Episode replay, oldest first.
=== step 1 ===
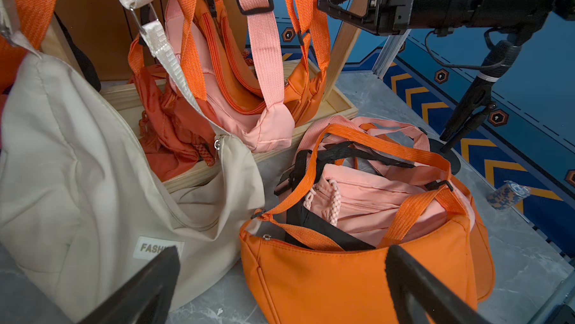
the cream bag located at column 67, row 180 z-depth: 24.7 cm
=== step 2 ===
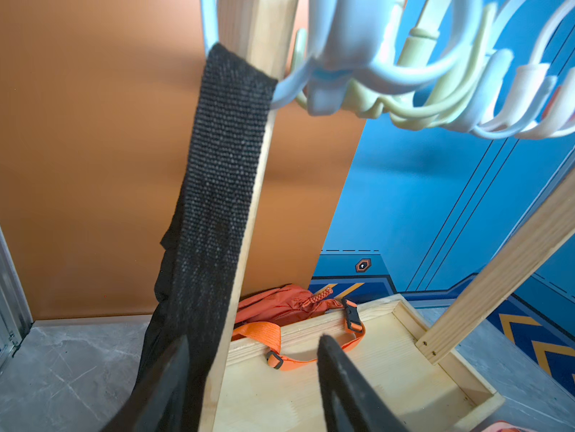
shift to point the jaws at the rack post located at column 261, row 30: 0.2 cm to the right, 10.2 cm up
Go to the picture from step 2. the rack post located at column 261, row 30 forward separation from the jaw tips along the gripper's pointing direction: 3.6 cm
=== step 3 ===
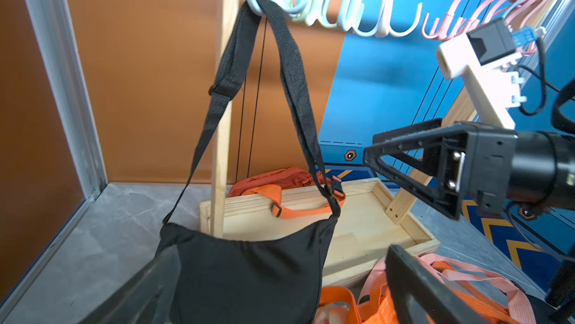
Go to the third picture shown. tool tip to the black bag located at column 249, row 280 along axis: 13.5 cm
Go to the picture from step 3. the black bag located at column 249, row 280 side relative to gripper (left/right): left
